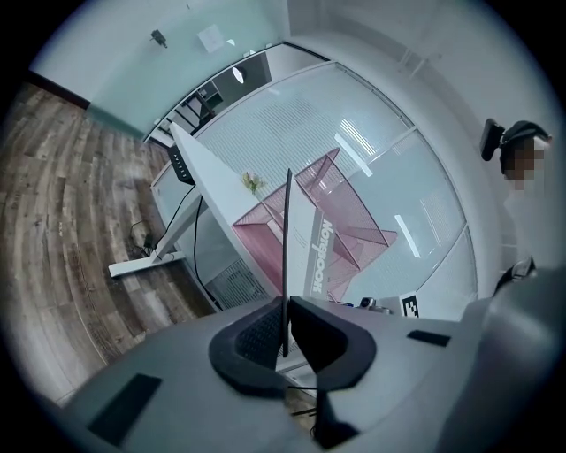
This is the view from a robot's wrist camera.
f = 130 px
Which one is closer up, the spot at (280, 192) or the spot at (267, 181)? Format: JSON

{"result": "spot at (280, 192)"}

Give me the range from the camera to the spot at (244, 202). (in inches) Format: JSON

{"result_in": 19.5}

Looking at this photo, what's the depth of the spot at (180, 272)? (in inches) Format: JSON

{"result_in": 33.6}

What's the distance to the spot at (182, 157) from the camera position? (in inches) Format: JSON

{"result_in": 10.3}

